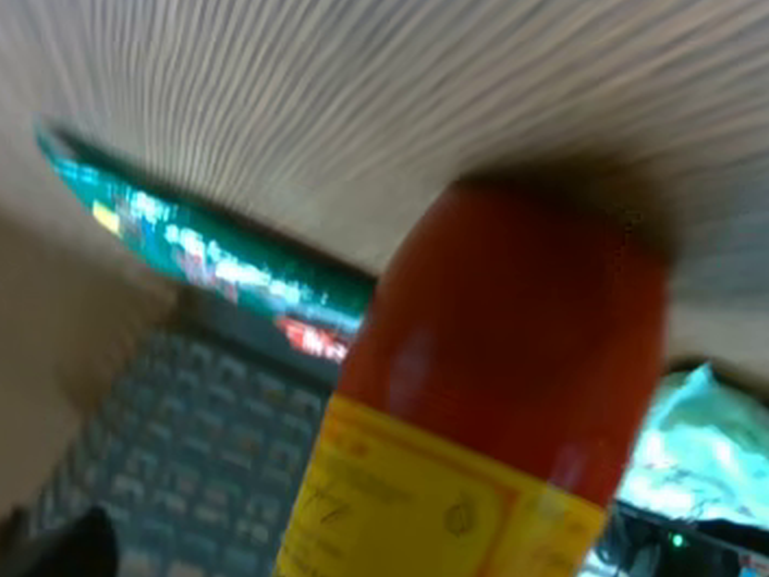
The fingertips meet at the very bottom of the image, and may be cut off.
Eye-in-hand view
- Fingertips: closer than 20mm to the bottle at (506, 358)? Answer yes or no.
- No.
